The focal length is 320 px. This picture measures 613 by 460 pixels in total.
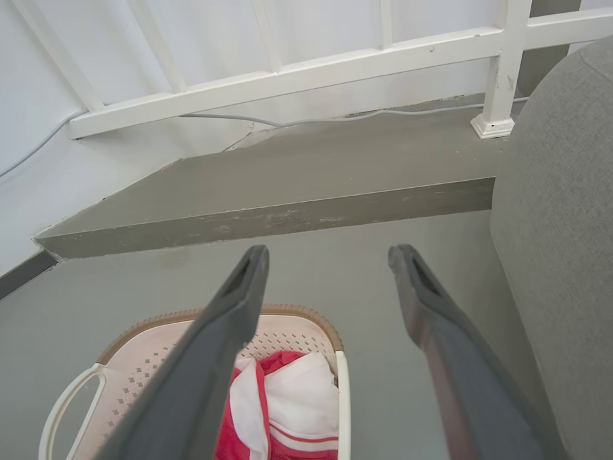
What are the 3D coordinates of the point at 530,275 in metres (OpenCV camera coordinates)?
(0.211, 0.043, 0.282)

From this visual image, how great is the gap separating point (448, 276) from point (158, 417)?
19.28 inches

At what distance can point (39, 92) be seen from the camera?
0.612 metres

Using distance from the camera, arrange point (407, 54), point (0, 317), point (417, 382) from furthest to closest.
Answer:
point (0, 317) → point (407, 54) → point (417, 382)

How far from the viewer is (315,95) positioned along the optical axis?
810mm

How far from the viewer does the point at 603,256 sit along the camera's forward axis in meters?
0.186

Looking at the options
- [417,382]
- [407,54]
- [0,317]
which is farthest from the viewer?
[0,317]

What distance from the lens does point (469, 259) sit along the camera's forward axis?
1.607 ft

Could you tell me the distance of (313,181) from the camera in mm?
624

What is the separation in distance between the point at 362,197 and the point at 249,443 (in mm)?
402

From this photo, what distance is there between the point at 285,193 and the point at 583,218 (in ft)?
1.574

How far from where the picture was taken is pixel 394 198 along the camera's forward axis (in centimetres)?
55.7

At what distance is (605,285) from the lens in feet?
0.602

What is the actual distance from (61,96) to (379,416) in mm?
814

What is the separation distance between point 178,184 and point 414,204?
53.1cm

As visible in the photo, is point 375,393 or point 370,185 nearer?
point 375,393

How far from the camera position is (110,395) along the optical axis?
354mm

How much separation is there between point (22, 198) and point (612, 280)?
943 millimetres

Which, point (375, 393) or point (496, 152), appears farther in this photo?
point (496, 152)

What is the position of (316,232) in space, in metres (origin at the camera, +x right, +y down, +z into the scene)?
(0.020, 0.004, 0.620)

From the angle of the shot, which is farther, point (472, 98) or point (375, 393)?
point (472, 98)

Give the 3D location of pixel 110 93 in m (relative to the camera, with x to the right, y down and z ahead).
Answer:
(-0.425, -0.296, 0.680)

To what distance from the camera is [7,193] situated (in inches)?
25.67
